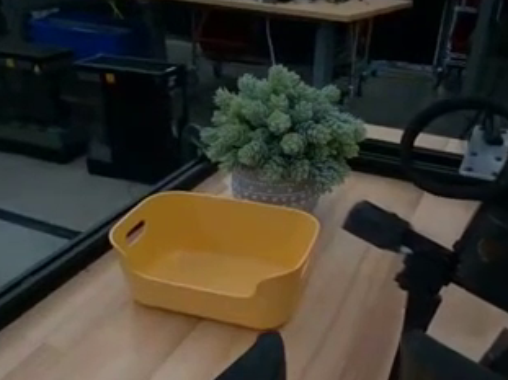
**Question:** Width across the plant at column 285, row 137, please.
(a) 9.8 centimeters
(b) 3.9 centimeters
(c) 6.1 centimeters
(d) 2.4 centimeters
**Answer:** a

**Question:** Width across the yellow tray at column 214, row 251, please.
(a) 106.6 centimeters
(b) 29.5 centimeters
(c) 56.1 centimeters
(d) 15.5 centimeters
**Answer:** d

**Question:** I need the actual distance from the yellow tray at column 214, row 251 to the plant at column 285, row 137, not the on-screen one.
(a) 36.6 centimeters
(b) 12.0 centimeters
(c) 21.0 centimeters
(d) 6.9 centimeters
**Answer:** b

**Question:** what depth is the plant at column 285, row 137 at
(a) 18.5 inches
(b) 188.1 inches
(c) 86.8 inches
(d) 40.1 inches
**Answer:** a

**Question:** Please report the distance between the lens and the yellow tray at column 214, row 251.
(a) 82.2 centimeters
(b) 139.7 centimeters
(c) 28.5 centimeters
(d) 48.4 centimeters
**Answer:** d

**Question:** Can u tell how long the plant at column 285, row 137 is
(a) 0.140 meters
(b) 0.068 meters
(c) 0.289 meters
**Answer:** a

